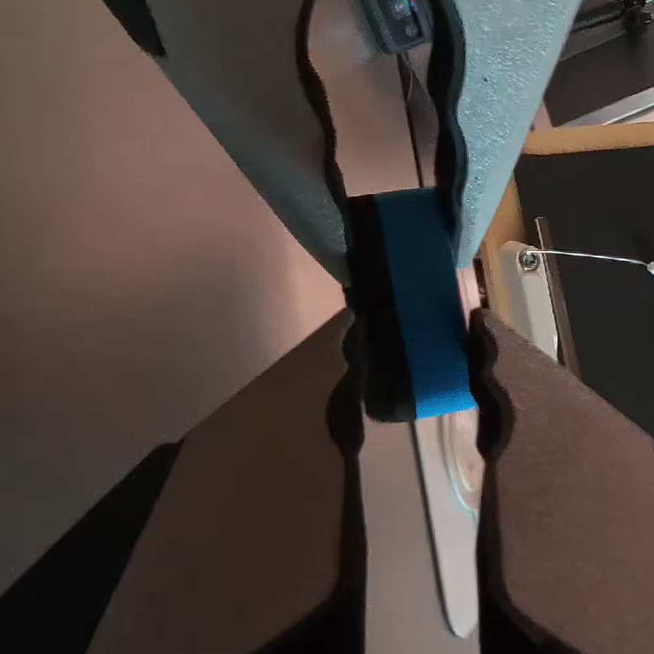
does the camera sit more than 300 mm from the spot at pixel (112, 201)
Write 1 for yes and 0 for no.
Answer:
0
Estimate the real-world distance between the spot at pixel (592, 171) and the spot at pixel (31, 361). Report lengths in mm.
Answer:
305 mm.
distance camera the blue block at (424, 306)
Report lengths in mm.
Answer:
138 mm.
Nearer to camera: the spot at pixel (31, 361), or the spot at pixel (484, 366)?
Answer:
The spot at pixel (484, 366).
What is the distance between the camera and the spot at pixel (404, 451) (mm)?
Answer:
377 mm.
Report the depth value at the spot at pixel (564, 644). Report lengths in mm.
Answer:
62 mm.
